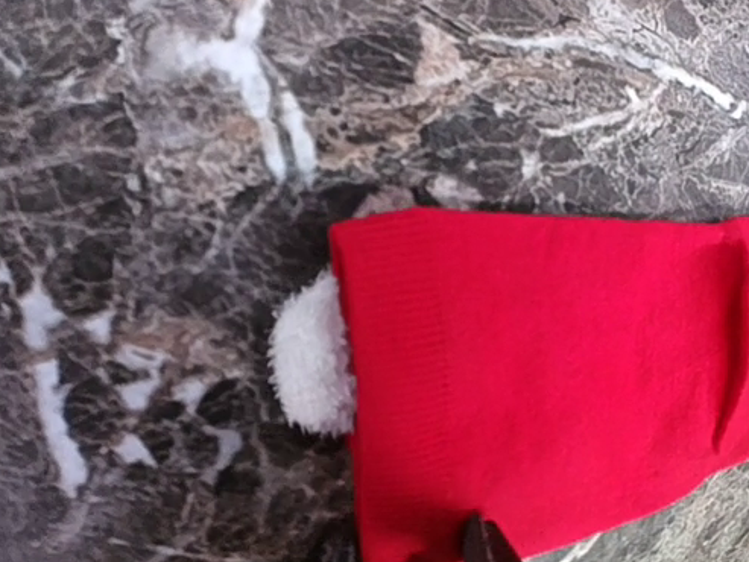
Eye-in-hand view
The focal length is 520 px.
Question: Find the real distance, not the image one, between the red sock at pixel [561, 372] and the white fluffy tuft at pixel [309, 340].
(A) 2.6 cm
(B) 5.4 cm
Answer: B

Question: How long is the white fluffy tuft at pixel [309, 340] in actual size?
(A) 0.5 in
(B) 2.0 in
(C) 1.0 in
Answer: C

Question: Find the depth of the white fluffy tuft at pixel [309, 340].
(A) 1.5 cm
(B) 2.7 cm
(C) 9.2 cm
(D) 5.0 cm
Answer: C

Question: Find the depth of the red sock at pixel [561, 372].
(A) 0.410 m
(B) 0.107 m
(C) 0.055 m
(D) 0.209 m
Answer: B

